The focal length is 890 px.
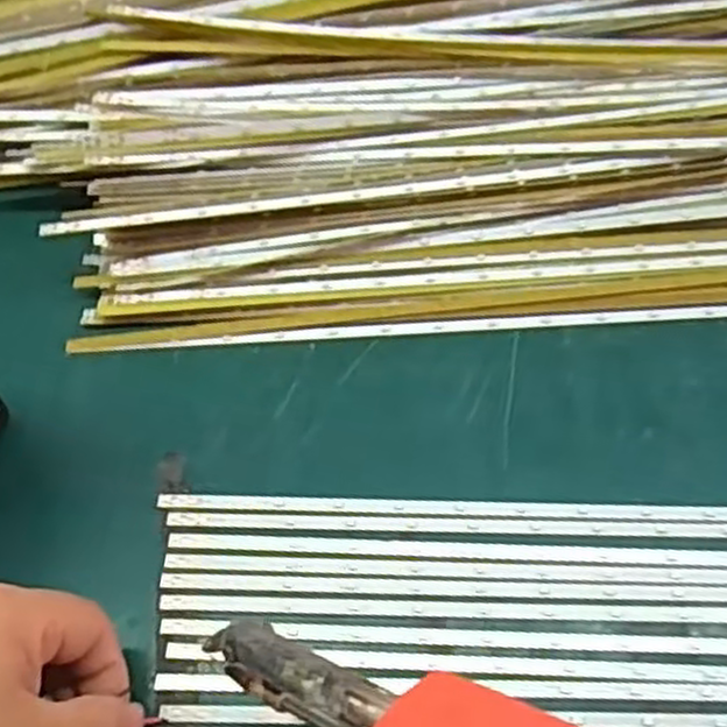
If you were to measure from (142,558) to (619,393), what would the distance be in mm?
219

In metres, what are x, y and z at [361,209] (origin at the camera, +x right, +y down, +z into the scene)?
(-0.001, -0.075, 0.441)

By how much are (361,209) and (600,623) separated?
22.1 cm

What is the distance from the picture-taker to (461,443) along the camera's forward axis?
390mm

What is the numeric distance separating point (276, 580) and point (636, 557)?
0.144 meters

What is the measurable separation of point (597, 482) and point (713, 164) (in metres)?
0.175

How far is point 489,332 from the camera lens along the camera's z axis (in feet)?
1.380

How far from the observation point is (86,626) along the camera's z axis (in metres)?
0.306

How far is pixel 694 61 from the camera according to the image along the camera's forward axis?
48.7 cm

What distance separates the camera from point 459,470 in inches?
15.08

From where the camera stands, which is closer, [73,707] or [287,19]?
[73,707]

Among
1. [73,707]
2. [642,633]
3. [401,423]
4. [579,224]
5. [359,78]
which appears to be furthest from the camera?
[359,78]

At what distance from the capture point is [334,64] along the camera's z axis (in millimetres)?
489

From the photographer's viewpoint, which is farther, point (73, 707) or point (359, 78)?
point (359, 78)

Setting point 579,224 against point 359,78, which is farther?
point 359,78

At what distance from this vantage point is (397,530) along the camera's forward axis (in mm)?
368

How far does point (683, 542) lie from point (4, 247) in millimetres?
362

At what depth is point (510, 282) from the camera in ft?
1.408

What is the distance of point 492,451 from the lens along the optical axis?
388mm

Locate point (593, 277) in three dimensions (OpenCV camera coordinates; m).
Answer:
(0.109, -0.040, 0.429)

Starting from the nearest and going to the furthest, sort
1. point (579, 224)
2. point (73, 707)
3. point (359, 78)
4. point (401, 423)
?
point (73, 707) → point (401, 423) → point (579, 224) → point (359, 78)

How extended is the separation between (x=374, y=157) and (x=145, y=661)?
0.257 metres

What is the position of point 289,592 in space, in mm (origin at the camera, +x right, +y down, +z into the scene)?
(-30, 92, 353)
